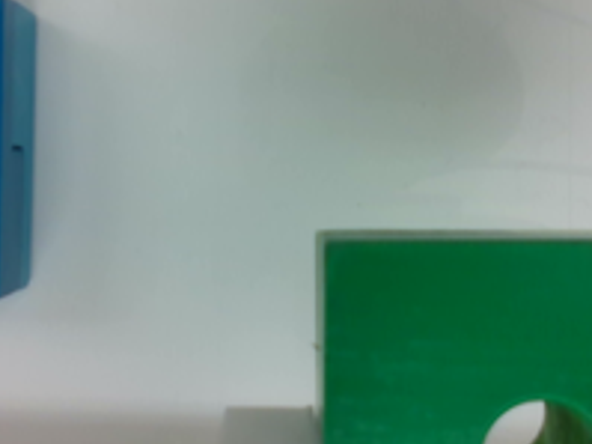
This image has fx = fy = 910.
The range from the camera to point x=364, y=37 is 233 mm.
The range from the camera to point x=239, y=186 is 236 mm.
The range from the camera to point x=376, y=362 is 115 mm.
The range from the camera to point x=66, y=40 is 232 mm.
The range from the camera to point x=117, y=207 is 236 mm.
